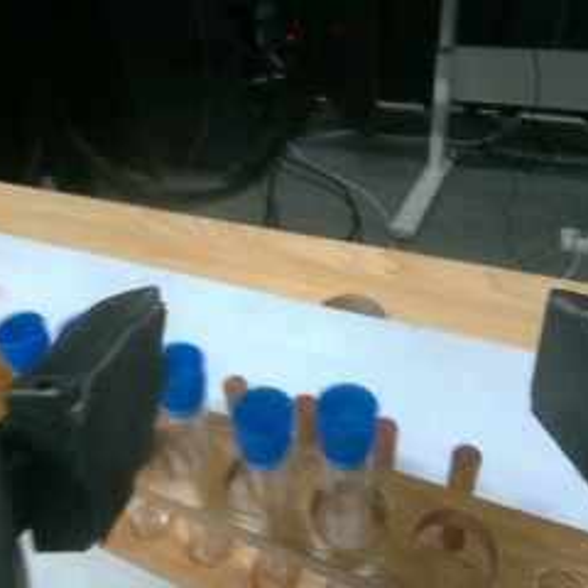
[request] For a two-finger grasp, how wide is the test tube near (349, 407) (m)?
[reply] roughly 0.013 m
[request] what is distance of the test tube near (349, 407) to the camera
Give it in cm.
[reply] roughly 13.8 cm
